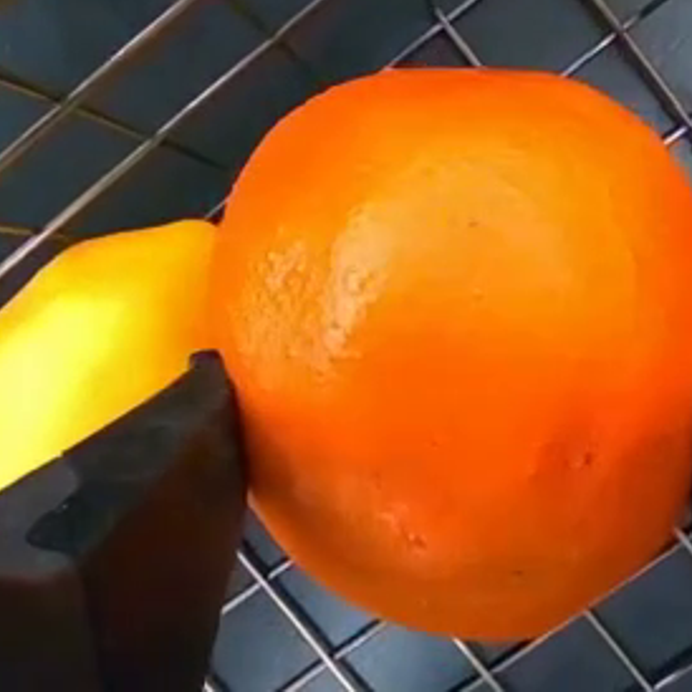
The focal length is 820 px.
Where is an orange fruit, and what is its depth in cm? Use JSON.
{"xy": [460, 344], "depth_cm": 8.3}
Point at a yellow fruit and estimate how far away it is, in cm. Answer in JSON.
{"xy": [71, 390], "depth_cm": 13.7}
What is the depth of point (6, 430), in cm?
13.7
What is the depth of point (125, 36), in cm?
18.5
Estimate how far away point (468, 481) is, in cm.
8.4
